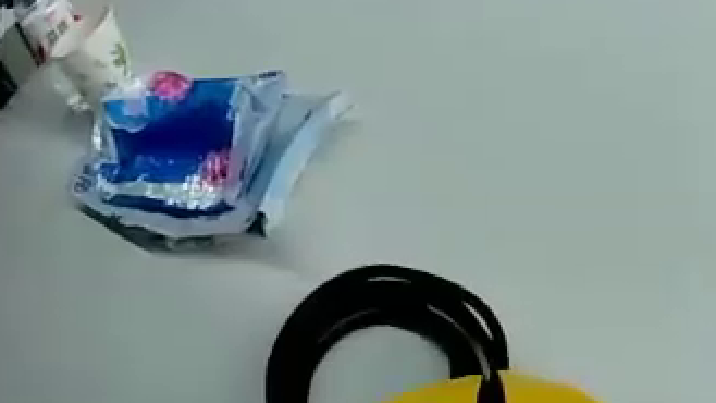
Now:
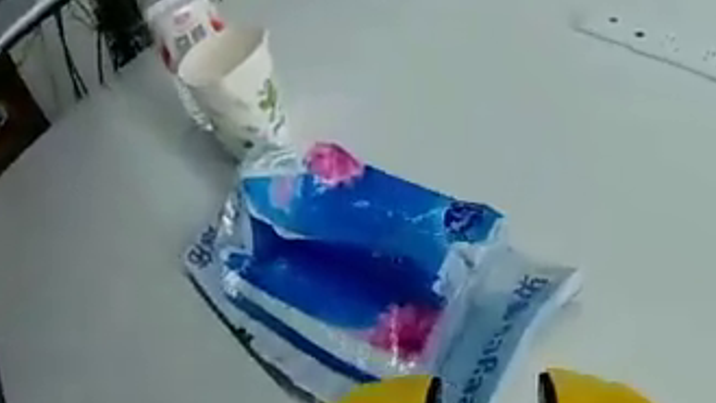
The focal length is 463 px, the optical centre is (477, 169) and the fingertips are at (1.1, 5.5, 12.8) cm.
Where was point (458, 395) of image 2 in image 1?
[258, 196]
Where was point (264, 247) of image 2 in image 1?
[125, 152]
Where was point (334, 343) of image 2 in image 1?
[174, 193]
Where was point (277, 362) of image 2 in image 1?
[136, 224]
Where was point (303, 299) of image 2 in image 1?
[154, 174]
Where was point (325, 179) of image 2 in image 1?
[164, 96]
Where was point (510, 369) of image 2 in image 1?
[287, 159]
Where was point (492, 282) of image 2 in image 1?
[283, 122]
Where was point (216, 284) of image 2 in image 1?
[96, 196]
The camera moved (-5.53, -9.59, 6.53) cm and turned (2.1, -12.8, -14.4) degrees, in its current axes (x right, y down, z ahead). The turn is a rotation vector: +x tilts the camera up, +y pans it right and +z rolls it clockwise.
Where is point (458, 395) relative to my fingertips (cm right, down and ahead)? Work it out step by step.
Same point in image 1: (258, 196)
Lens distortion: too large to triangulate
Depth ~ 17.9 cm
Right of the camera ~ -0.8 cm
Down from the camera ~ 9.6 cm
From the fingertips = (right, down, depth) - fingertips = (-0.8, 9.6, 17.9) - (1.1, 5.5, 12.8) = (-1.9, 4.1, 5.1) cm
Between the fingers? no
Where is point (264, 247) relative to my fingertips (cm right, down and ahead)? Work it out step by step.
Same point in image 1: (125, 152)
Lens distortion: too large to triangulate
Depth ~ 22.6 cm
Right of the camera ~ -11.4 cm
Down from the camera ~ 4.2 cm
From the fingertips = (right, down, depth) - fingertips = (-11.4, 4.2, 22.6) - (1.1, 5.5, 12.8) = (-12.5, -1.3, 9.8) cm
Between the fingers? no
